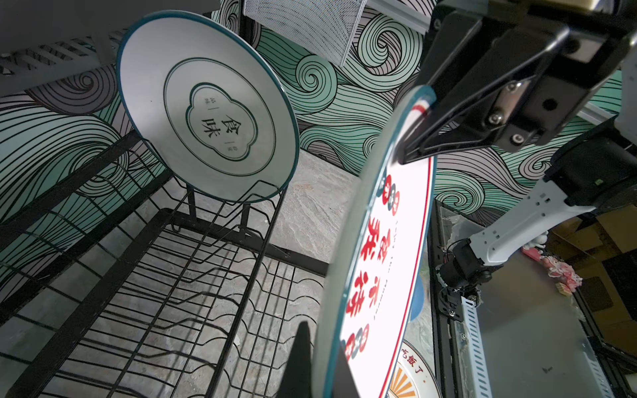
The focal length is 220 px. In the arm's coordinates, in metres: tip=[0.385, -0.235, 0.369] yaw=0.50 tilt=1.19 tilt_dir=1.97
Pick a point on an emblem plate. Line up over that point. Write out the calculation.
Emblem plate: at (206, 110)
Spot straight below the gripper: (314, 329)
Offset right in the picture: about -0.112 m
Offset up in the picture: about 0.213 m
Picture right, in the arm's axes = (cos(yaw), sin(yaw)) = (cos(0.50), sin(0.50)) = (0.878, 0.479)
Picture up, in the arm's axes = (-sin(yaw), cos(yaw)) = (-0.479, 0.878)
Move = offset right * picture right + offset up * picture up = -0.112 * (0.878, 0.479) + 0.213 * (-0.479, 0.878) = (-0.200, 0.133) m
Goal = tip + move = (0.385, -0.235) + (-0.200, 0.133) = (0.185, -0.102) m
Length of the move = sqrt((-0.200)^2 + 0.133^2) = 0.240 m
Lined up before the move (within 0.02 m)? 0.240 >= 0.02, so no
